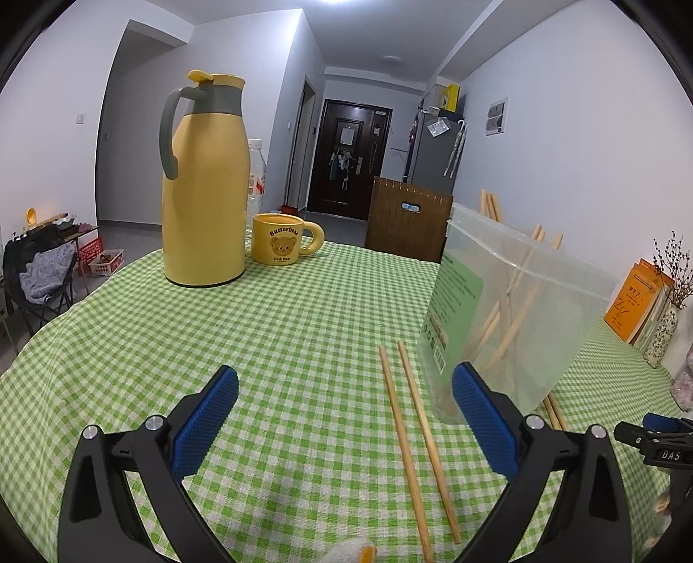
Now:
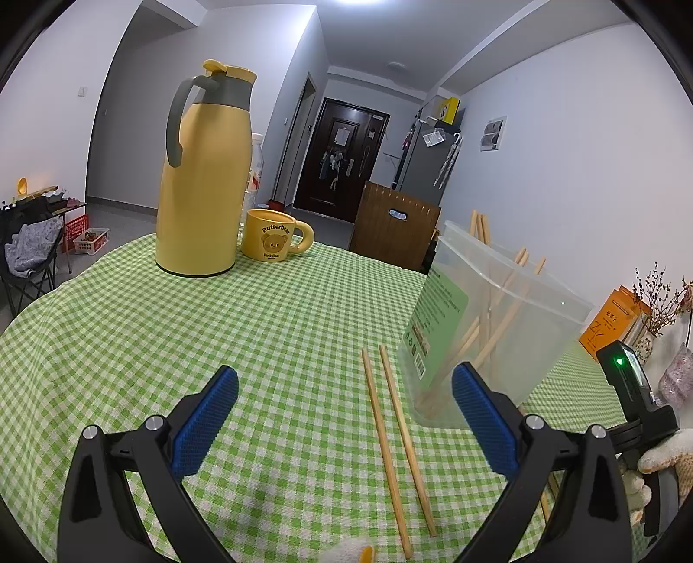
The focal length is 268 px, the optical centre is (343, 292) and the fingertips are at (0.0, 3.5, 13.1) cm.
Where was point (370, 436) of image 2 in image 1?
[389, 438]
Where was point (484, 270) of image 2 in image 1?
[497, 250]
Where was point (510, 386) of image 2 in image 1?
[537, 373]
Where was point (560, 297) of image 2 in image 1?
[582, 273]
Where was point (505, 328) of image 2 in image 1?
[527, 311]
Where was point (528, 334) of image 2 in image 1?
[552, 316]
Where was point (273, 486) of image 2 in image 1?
[285, 495]
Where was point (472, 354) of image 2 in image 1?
[494, 342]
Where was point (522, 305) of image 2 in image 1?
[543, 285]
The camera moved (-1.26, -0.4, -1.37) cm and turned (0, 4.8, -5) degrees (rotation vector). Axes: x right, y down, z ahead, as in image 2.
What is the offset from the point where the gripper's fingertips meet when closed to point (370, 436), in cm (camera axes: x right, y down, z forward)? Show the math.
Match in image 1: (389, 438)
Lens distortion: too large to triangulate
Depth by eye ~ 21.2 cm
Right of the camera ~ 2.3 cm
Down from the camera ~ 12.8 cm
Offset = (right, down, depth) - fingertips = (2.3, 12.8, 21.2) - (0.0, 3.5, 13.1) = (2.3, 9.3, 8.1) cm
Between the fingers? no
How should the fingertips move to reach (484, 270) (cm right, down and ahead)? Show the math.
Match in image 1: (497, 250)
Lens distortion: too large to triangulate
Depth by eye ~ 17.8 cm
Right of the camera ~ 10.4 cm
Down from the camera ~ -1.6 cm
Offset = (right, down, depth) - fingertips = (10.4, -1.6, 17.8) - (0.0, 3.5, 13.1) = (10.4, -5.1, 4.7) cm
Between the fingers? no
